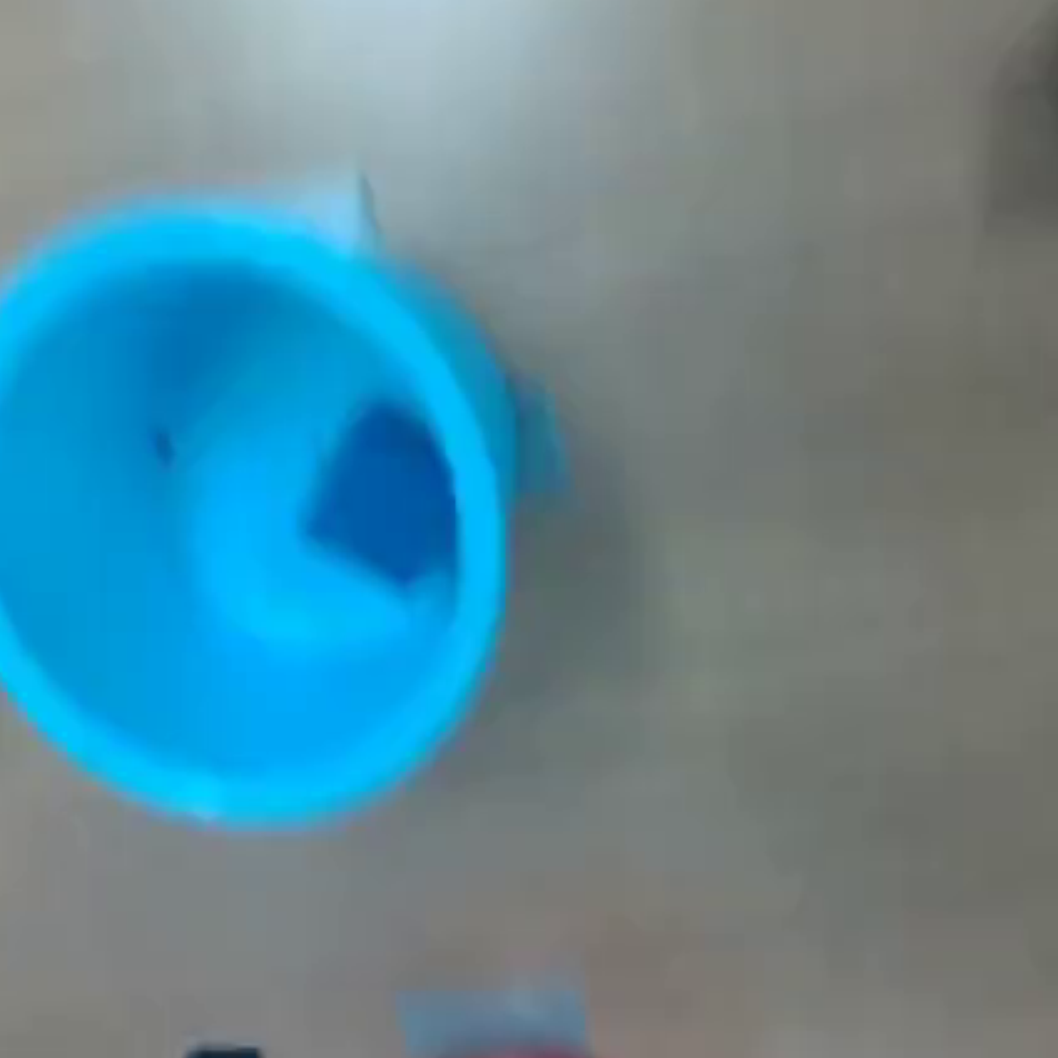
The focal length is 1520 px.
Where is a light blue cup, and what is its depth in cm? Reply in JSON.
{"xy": [227, 464], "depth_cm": 32.5}
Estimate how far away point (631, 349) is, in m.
0.30
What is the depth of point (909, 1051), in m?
0.33
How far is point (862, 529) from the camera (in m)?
0.30
